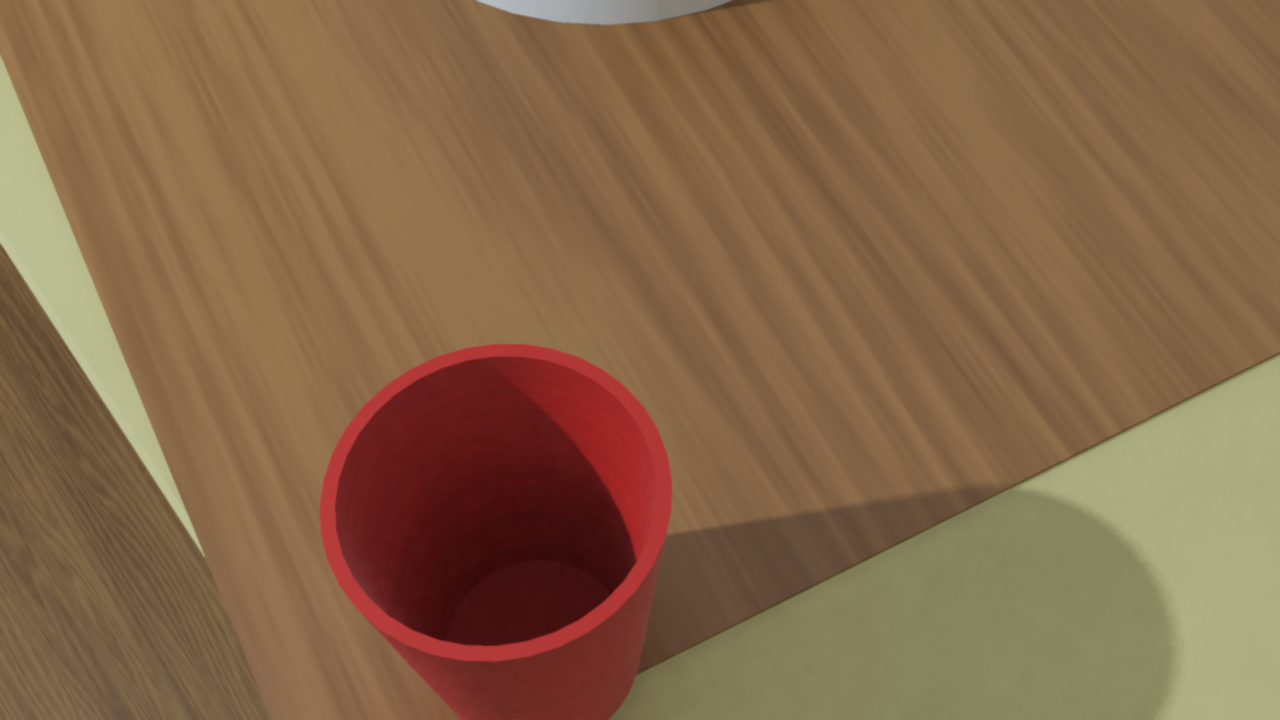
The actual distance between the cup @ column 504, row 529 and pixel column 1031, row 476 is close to 0.13 m.
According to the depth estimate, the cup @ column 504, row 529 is 0.40 m from the camera.
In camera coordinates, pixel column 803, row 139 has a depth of 0.48 m.
